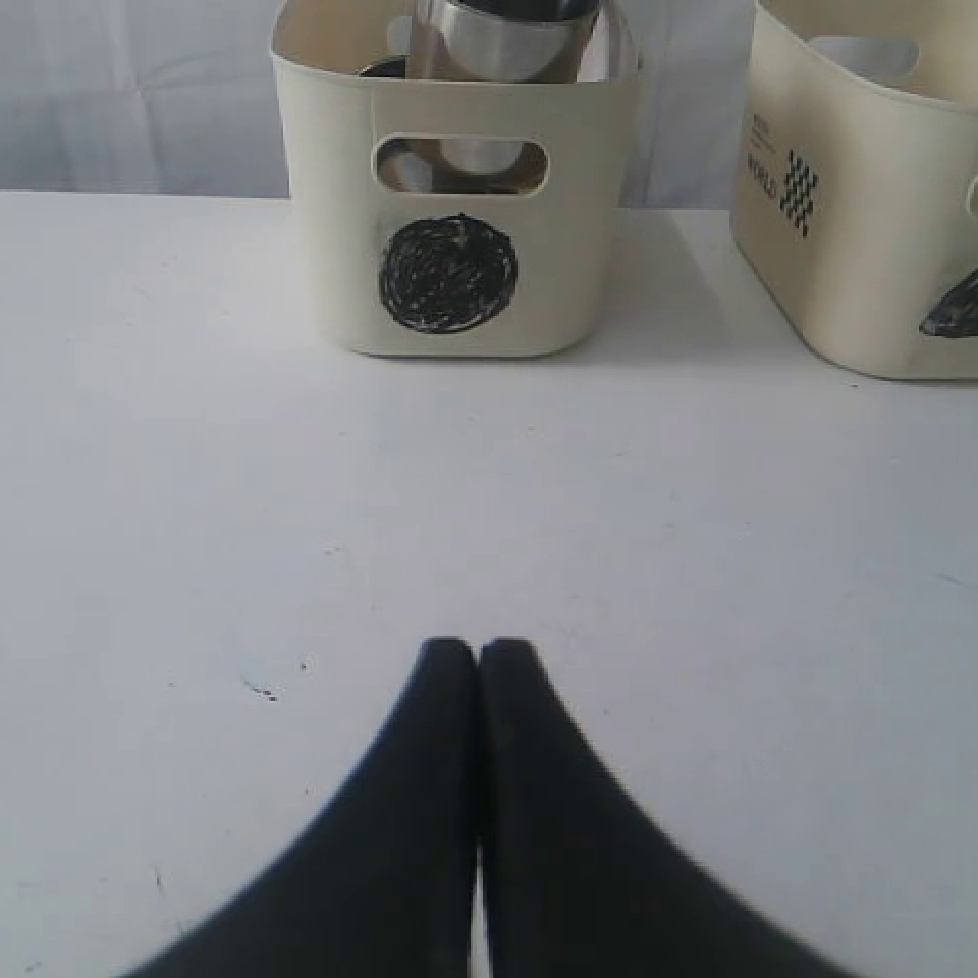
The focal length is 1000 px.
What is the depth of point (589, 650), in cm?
35.1
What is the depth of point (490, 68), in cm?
42.6
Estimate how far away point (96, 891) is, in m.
0.272
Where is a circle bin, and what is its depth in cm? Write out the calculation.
Position in the image: (418, 269)
Edges: (290, 178), (622, 178)
Size in pixels = 622 - 290 = 332 px
True size ≈ 15.5 cm
Distance = focal length * true size / size in pixels = 1000 * 15.5 / 332 = 46.7 cm
